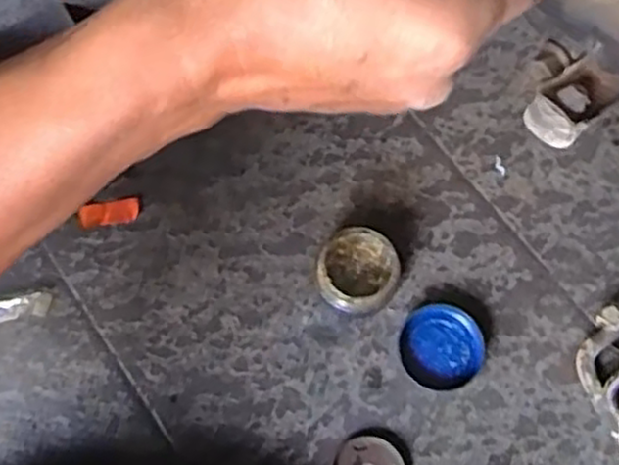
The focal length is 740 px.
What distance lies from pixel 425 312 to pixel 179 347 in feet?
0.598

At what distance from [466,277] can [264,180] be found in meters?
0.172

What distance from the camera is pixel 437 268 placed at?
0.558 meters

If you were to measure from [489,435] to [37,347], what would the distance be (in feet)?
1.083

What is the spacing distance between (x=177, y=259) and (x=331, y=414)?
16.2 cm

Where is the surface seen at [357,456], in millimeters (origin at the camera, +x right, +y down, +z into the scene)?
(33, 156, 519)

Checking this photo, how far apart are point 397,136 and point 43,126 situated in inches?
15.75

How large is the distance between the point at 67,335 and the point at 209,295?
0.107m

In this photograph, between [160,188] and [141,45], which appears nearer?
[141,45]

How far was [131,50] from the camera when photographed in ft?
0.730

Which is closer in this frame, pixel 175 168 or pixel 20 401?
pixel 20 401

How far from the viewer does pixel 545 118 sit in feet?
1.081

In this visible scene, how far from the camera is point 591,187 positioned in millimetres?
578

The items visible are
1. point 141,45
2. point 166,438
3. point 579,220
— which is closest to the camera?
point 141,45

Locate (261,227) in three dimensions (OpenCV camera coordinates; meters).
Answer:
(-0.037, -0.004, 0.567)

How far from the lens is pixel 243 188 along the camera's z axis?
577 mm

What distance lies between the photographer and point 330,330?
21.40 inches

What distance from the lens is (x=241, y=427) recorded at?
52.2 centimetres

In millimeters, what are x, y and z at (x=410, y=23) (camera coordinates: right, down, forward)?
(30, -61, 214)

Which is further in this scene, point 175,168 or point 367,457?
point 175,168

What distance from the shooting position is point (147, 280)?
21.81 inches

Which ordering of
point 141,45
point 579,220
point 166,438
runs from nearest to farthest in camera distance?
point 141,45 → point 166,438 → point 579,220

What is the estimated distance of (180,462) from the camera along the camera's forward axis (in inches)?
19.89
